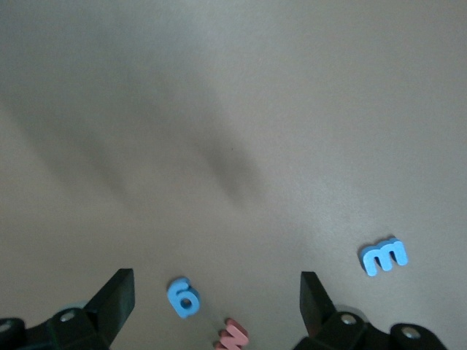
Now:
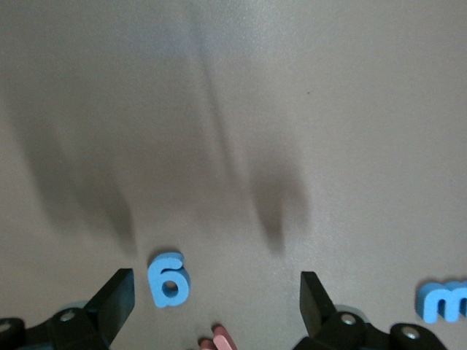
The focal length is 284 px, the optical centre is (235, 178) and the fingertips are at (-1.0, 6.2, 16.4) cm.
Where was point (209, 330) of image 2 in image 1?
[223, 324]
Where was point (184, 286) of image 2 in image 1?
[195, 300]
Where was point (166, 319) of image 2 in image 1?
[191, 324]
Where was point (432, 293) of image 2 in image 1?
[367, 254]
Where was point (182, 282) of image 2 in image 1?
[192, 297]
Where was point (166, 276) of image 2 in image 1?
[181, 295]
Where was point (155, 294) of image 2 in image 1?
[177, 309]
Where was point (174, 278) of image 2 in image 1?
[187, 295]
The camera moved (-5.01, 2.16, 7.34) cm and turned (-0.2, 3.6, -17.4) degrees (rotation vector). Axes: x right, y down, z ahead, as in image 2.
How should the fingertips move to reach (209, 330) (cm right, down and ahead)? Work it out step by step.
Match in image 1: (223, 324)
Lens distortion: small
Without the rotation = (223, 324) rotated by (0.2, -3.6, 17.4) degrees = (162, 311)
Parallax in x = 162 - 209 = -47 px
Pixels from centre = 162 - 235 = -73 px
Depth = (focal length * move right - pixels from centre * move ahead) / parallax = (284 * (-5.01) - (-73) * 7.34) / (-47) = (-1422.84 - (-535.82)) / (-47) = -887.02 / (-47) = 18.9 cm
Right of the camera ≈ -1.8 cm
Down from the camera ≈ 10.3 cm
From the fingertips = (right, down, depth) - fingertips = (-1.8, 10.3, 18.9) - (-1.0, 6.2, 16.4) = (-0.8, 4.1, 2.5) cm
Is that point where the fingertips would close? no
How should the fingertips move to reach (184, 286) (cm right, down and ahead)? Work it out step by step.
Match in image 1: (195, 300)
Lens distortion: small
Without the rotation = (195, 300) rotated by (0.2, -3.6, 17.4) degrees = (142, 280)
Parallax in x = 142 - 184 = -42 px
Pixels from centre = 142 - 235 = -93 px
Depth = (focal length * move right - pixels from centre * move ahead) / parallax = (284 * (-5.01) - (-93) * 7.34) / (-42) = (-1422.84 - (-682.62)) / (-42) = -740.22 / (-42) = 17.6 cm
Right of the camera ≈ -3.2 cm
Down from the camera ≈ 6.8 cm
From the fingertips = (right, down, depth) - fingertips = (-3.2, 6.8, 17.6) - (-1.0, 6.2, 16.4) = (-2.2, 0.6, 1.2) cm
Is that point where the fingertips would close? maybe
